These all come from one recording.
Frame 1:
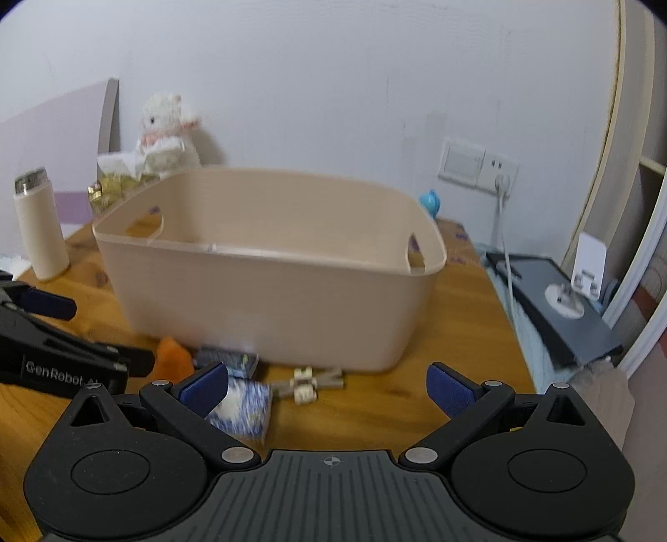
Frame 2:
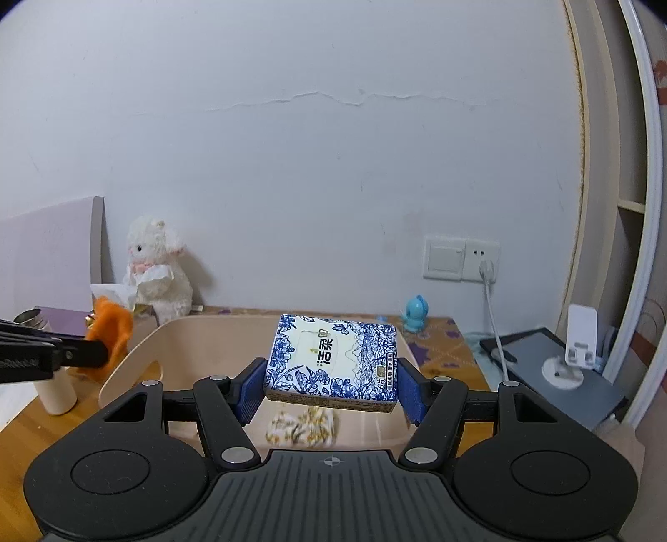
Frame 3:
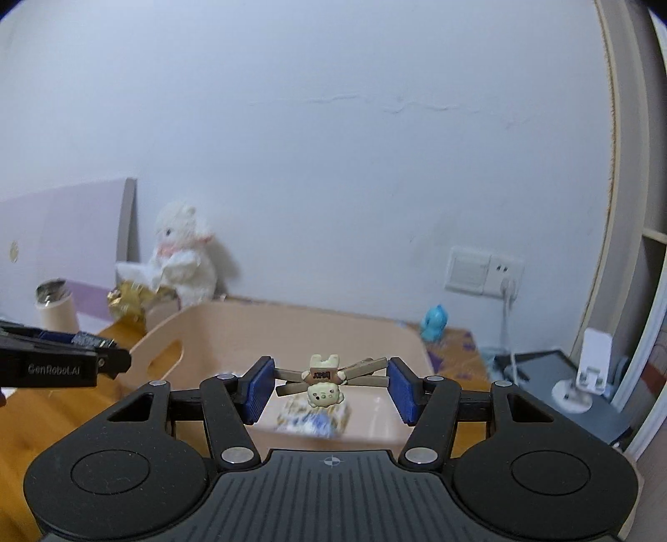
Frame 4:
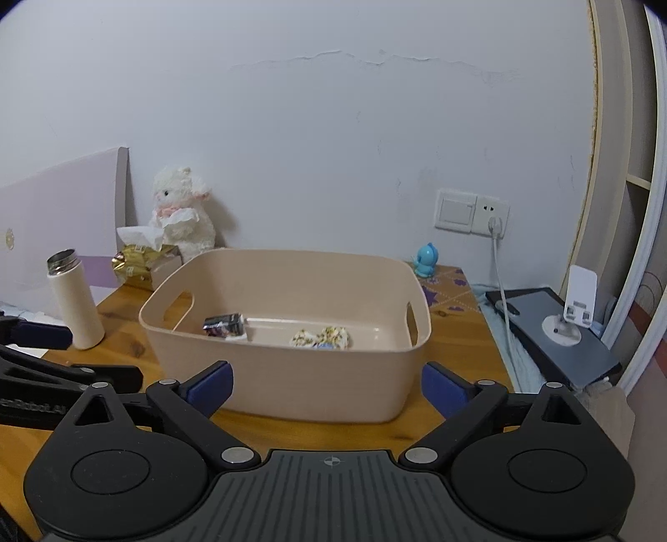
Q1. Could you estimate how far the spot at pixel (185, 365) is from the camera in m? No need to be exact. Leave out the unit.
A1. 0.28

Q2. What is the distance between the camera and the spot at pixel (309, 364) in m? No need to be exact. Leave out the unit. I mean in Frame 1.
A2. 0.26

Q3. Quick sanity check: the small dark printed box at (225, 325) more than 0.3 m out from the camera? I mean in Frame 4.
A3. yes

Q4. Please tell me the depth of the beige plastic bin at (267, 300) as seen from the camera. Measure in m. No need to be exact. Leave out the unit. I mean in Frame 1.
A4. 0.21

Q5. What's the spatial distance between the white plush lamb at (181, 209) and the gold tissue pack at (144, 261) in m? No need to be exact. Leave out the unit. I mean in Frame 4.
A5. 0.14

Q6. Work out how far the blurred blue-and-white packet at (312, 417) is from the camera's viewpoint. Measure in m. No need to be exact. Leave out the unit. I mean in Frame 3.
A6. 0.34

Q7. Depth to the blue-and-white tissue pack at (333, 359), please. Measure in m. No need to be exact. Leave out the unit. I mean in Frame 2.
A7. 0.14

